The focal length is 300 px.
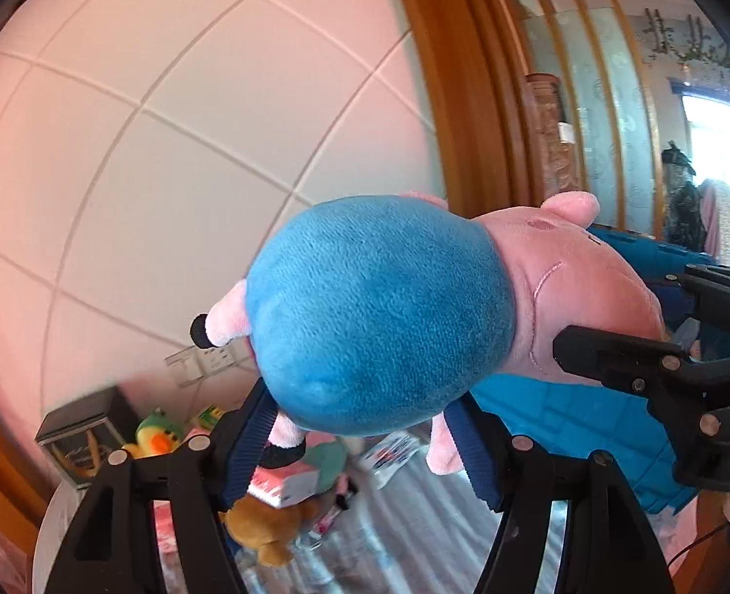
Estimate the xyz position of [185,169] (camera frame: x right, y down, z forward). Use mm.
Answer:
(-365, -265, 498)

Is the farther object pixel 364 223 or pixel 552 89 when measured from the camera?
pixel 552 89

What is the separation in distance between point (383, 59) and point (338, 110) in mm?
241

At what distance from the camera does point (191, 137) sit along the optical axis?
0.484 meters

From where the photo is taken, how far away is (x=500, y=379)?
0.960 ft

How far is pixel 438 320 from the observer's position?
7.6 centimetres

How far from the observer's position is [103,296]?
45.3cm

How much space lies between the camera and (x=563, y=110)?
0.914m

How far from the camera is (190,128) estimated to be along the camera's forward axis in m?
0.476

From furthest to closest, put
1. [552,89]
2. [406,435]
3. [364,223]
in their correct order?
[552,89]
[406,435]
[364,223]

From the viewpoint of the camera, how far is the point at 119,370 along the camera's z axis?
492 millimetres

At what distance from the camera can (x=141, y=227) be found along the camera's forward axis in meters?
0.476

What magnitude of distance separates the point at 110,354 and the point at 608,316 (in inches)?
30.14

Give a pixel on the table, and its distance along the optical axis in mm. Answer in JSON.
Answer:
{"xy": [408, 537], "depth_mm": 314}

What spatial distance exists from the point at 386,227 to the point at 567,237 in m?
0.070

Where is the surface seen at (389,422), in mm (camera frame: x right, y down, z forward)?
(7, 36, 81)

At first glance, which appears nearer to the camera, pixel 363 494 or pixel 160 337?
pixel 363 494

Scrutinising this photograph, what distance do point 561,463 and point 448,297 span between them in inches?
2.34
